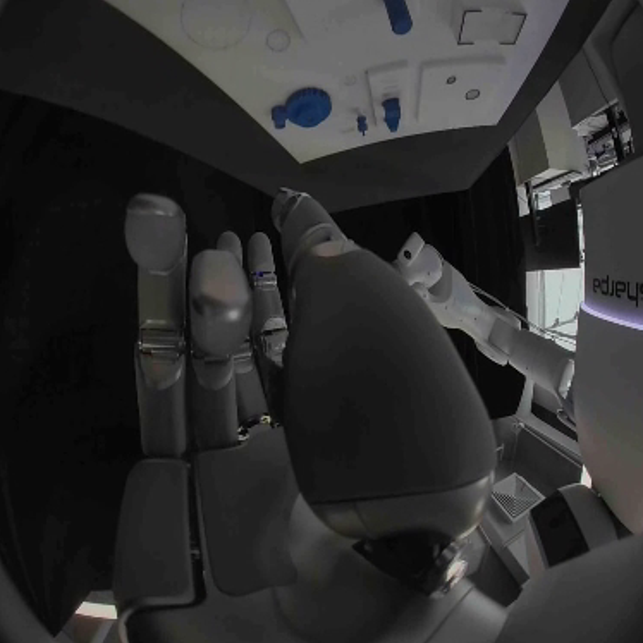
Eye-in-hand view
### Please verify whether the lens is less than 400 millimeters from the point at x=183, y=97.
yes

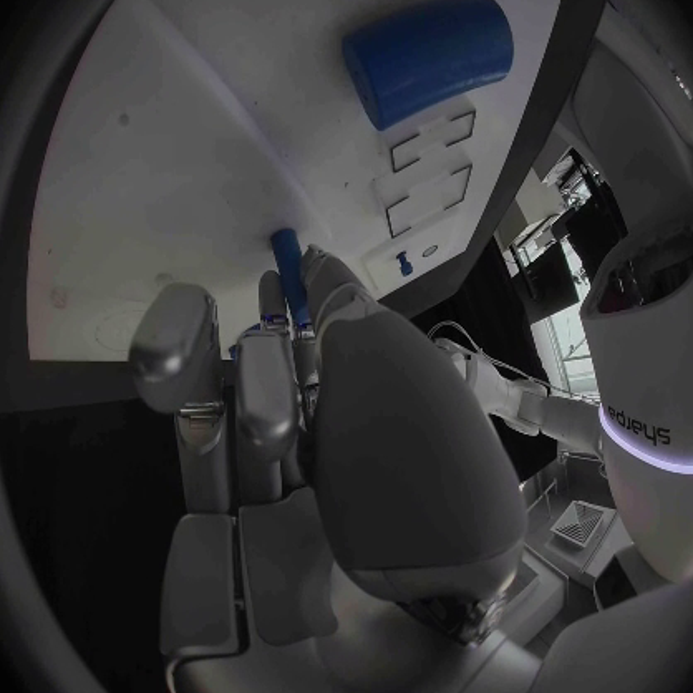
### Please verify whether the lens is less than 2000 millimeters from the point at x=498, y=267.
yes

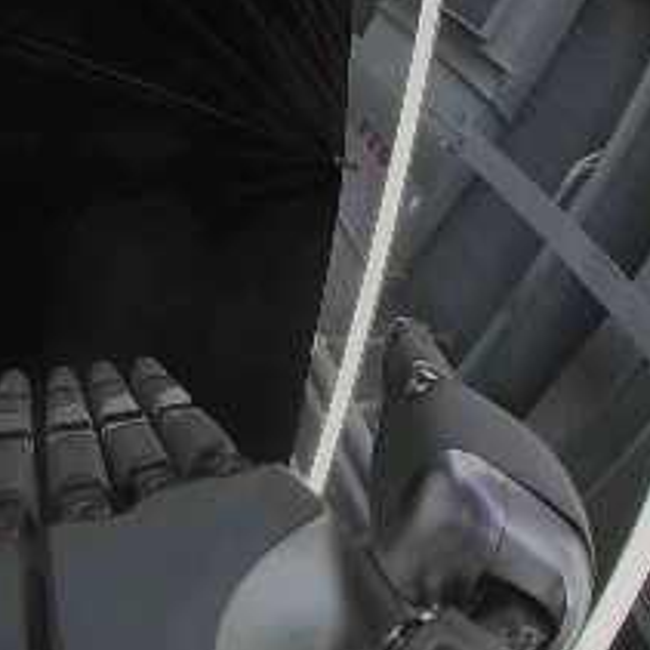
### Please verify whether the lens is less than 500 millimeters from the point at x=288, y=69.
no

